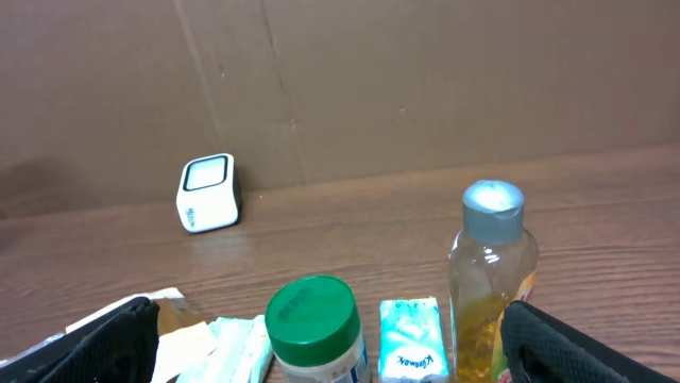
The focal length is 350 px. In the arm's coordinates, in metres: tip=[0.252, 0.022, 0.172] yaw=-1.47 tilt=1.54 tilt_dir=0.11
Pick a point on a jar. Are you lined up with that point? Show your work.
Jar: at (312, 322)
Where the gripper would land if lowered vertically: below the picture
Offset right in the picture ≈ -0.036 m
Offset up in the picture ≈ 0.096 m
Picture right, in the arm's axes = (cos(yaw), sin(yaw)) = (cos(-1.47), sin(-1.47)) = (0.101, -0.995)
Picture up, in the arm's axes = (-sin(yaw), cos(yaw)) = (0.995, 0.101)
Move = offset right · picture right + offset up · picture up = -0.036 · (0.101, -0.995) + 0.096 · (0.995, 0.101) = (0.092, 0.046) m
Goal = tip + move = (0.252, 0.022) + (0.092, 0.046) = (0.344, 0.068) m
Length of the move = √(0.092² + 0.046²) = 0.103 m
Lined up (within 0.02 m)? 0.103 ≥ 0.02, so no
